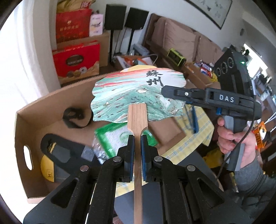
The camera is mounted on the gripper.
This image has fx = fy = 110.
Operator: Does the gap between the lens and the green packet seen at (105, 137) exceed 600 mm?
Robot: nope
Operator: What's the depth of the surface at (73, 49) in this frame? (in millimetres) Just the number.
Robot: 448
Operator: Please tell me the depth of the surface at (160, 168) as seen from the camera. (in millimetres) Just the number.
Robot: 71
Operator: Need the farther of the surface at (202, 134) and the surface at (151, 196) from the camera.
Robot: surface at (202, 134)
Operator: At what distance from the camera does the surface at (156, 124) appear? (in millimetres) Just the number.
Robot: 297
